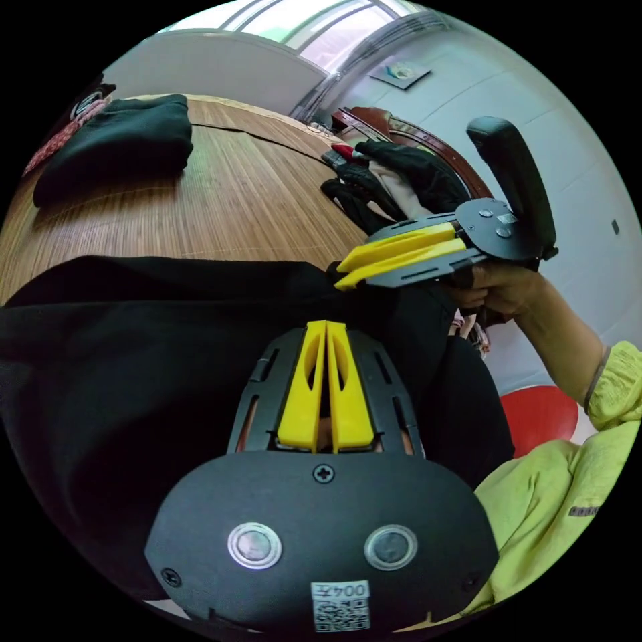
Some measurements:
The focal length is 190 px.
I want to know how far the spot at pixel column 358, row 438 is from the camera.
1. 12.9 centimeters
2. 27.2 centimeters
3. 6.1 centimeters
3.
camera to the spot at pixel column 372, row 162 distance pls
1. 54.2 centimeters
2. 100.5 centimeters
1.
Identify whichever of the spot at pixel column 229, row 253 and the spot at pixel column 281, row 490 lies farther from the camera.
1. the spot at pixel column 281, row 490
2. the spot at pixel column 229, row 253
2.
